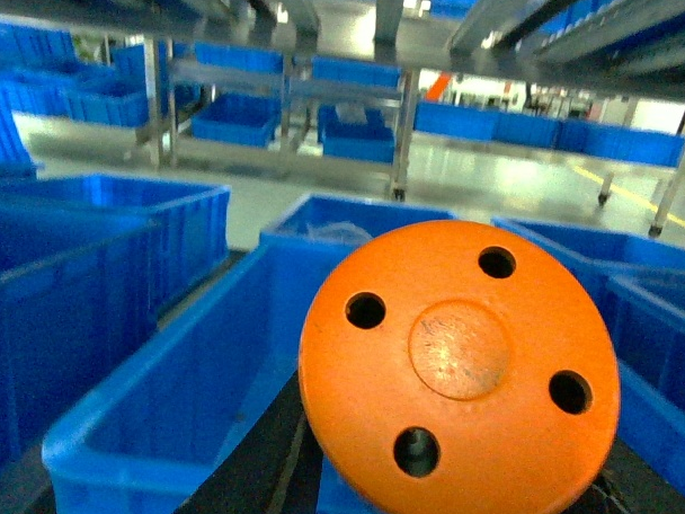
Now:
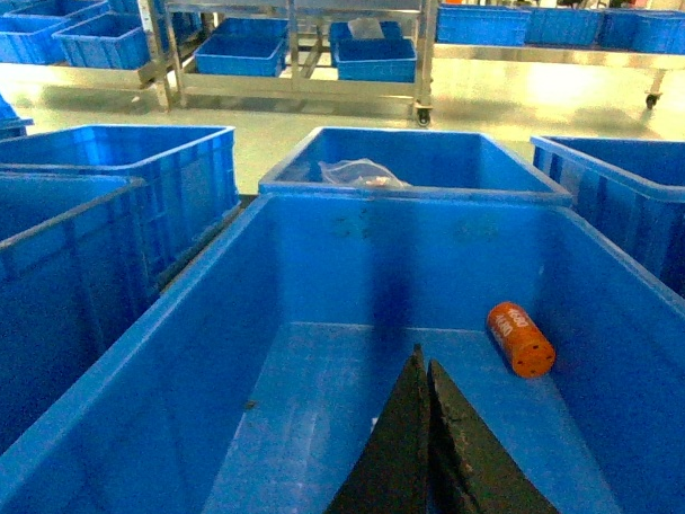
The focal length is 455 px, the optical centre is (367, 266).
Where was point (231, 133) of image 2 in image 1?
[228, 192]
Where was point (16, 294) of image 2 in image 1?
[58, 300]
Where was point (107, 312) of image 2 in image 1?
[116, 331]
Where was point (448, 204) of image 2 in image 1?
hidden
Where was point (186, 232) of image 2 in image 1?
[181, 274]
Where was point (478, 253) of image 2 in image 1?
hidden
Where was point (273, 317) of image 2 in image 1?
[261, 347]
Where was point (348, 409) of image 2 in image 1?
hidden
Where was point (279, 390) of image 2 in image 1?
[264, 408]
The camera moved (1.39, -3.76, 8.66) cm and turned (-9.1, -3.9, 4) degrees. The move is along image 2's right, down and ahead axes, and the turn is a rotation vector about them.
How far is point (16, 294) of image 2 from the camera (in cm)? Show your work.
In image 1: (58, 300)
Lens distortion: small
With the camera's turn undone = (58, 300) rotated by (9.1, 3.9, -4) degrees = (103, 247)
Parallax in x = 103 - 16 = 87 px
Pixels from centre = 103 - 367 = -264 px
Depth = (focal length * move right - pixels from centre * move ahead) / parallax = (455 * 1.39 - (-264) * 8.66) / 87 = (632.45 - (-2286.24)) / 87 = 2918.69 / 87 = 33.5 cm
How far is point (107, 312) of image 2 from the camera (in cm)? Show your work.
In image 1: (116, 331)
Lens distortion: small
With the camera's turn undone = (116, 331) rotated by (9.1, 3.9, -4) degrees = (160, 273)
Parallax in x = 160 - 107 = 53 px
Pixels from centre = 160 - 367 = -207 px
Depth = (focal length * move right - pixels from centre * move ahead) / parallax = (455 * 1.39 - (-207) * 8.66) / 53 = (632.45 - (-1792.62)) / 53 = 2425.07 / 53 = 45.8 cm
